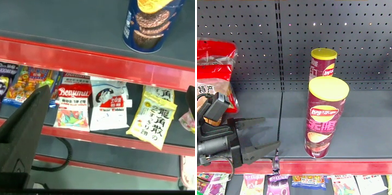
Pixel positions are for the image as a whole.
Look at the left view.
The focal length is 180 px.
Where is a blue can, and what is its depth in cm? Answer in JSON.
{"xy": [151, 24], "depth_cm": 22.2}
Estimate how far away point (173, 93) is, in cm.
72.6
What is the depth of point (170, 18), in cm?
21.7
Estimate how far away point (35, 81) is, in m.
0.674
